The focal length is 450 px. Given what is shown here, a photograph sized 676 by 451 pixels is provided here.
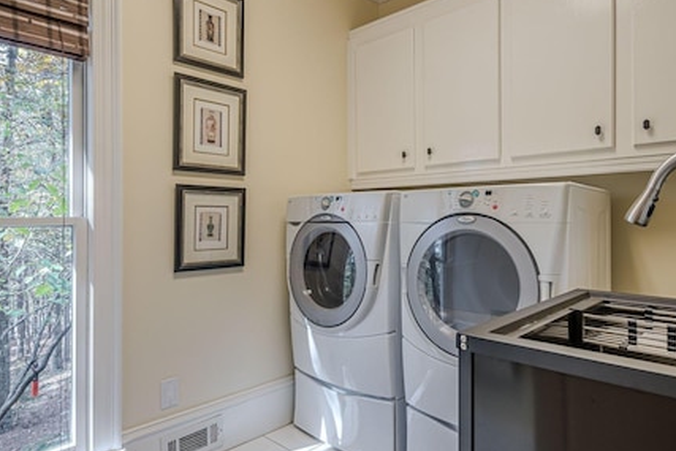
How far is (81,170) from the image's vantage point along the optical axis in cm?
179

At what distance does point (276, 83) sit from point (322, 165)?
1.72 feet

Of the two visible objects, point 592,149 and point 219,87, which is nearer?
point 592,149

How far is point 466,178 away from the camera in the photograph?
2.15 meters

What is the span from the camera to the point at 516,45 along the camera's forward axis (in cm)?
192

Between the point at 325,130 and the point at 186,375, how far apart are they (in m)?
1.48

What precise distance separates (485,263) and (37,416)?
181 cm

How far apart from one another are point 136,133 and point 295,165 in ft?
2.74

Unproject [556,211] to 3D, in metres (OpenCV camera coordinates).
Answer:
(0.77, -0.05, 1.52)

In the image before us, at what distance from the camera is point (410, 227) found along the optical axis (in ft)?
6.26

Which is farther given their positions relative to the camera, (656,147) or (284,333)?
(284,333)

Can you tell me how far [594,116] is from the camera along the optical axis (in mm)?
1711

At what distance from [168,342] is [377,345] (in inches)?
36.3

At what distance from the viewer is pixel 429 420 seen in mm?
1838

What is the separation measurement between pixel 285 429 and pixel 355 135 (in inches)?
66.4

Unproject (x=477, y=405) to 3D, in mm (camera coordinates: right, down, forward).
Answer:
(274, 351, 863)

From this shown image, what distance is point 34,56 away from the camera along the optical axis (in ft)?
5.55

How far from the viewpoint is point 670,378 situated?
24.9 inches

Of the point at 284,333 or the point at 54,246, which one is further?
the point at 284,333

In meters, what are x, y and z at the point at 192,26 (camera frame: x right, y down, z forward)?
(-0.65, -0.90, 2.03)

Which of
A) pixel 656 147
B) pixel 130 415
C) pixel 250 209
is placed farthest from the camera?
pixel 250 209

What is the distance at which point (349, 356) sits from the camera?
2117 millimetres

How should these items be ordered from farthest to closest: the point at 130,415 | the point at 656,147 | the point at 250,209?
1. the point at 250,209
2. the point at 130,415
3. the point at 656,147
